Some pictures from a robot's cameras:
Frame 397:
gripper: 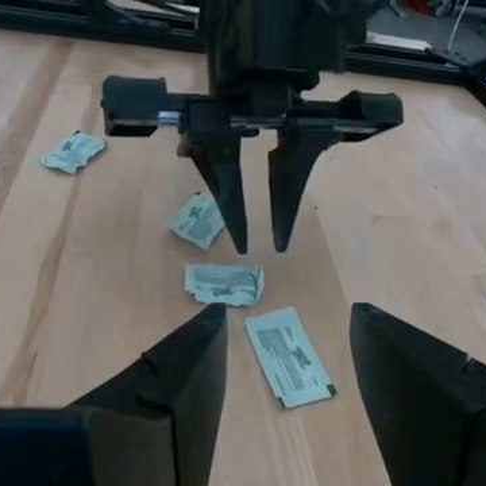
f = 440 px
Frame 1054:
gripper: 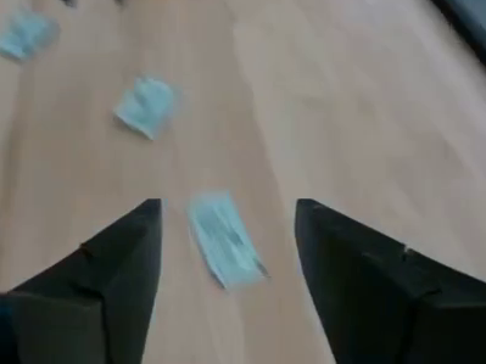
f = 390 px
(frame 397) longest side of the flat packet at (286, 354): 60 mm.
